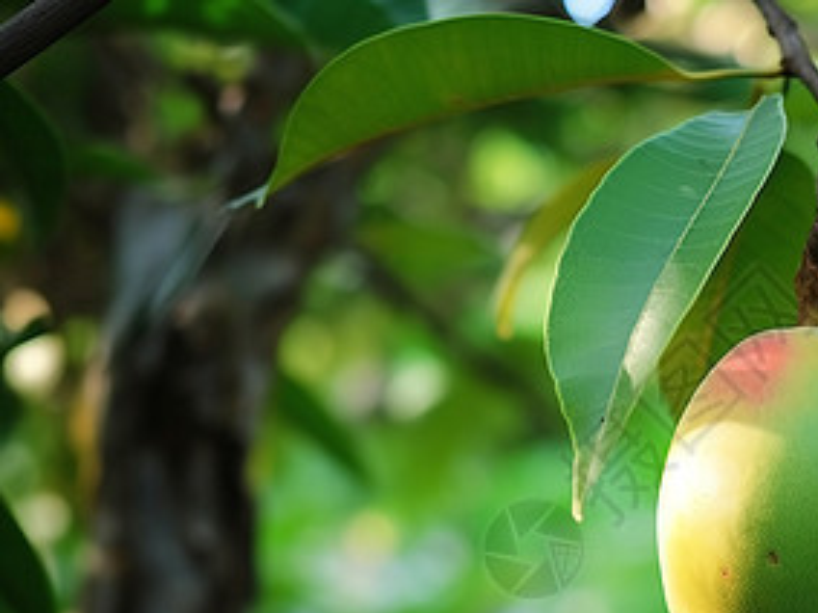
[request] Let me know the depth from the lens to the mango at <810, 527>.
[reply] 0.660 metres or so.
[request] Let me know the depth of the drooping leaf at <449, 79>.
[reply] 0.739 metres or so.
